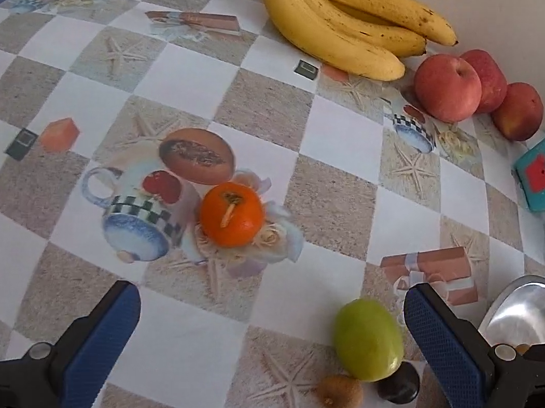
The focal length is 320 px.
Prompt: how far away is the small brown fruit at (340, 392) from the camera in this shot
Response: around 147 millimetres

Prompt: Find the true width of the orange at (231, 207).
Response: around 36 millimetres

